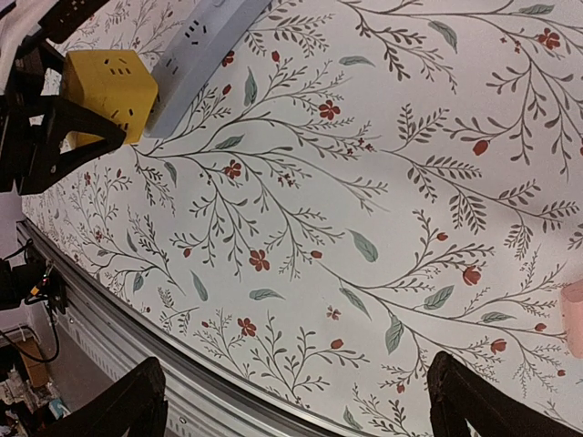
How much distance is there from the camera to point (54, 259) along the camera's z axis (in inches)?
17.15

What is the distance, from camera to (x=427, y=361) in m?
0.19

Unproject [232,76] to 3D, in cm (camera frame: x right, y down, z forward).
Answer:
(-4.9, -11.4, 23.1)

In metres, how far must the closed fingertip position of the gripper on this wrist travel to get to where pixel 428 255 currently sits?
0.13

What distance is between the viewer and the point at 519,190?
0.505 ft

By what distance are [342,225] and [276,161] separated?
0.07m

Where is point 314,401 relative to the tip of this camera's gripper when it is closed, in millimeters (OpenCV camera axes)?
(17, 104, 139)

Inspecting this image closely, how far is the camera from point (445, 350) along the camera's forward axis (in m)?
0.18

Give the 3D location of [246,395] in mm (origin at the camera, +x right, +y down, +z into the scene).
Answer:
(-45, 173, 265)

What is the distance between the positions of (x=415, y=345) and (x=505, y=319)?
65mm

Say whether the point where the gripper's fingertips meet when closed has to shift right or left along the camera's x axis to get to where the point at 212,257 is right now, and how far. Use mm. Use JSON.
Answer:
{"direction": "left", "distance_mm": 70}

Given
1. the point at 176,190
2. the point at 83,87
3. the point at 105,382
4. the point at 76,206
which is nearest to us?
the point at 83,87

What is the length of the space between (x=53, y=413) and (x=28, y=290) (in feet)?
1.72

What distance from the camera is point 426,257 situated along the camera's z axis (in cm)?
18.4

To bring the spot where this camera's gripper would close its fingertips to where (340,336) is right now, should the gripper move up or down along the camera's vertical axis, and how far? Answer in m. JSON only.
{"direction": "down", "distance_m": 0.036}

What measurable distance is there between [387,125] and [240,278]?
6.39 inches

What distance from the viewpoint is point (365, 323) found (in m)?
0.21

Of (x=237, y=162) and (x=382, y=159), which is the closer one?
(x=382, y=159)

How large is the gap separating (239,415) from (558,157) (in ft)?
1.15

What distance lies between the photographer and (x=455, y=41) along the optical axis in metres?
0.16

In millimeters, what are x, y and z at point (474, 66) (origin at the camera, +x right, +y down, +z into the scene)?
(113, -94, 156)

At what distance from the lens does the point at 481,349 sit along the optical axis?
17.1 cm

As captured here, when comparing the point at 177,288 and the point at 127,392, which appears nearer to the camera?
the point at 127,392

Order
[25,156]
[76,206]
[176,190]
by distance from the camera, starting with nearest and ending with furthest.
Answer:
[25,156], [176,190], [76,206]

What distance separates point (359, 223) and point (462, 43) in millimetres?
139

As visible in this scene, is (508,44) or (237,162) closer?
(508,44)

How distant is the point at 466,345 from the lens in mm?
176
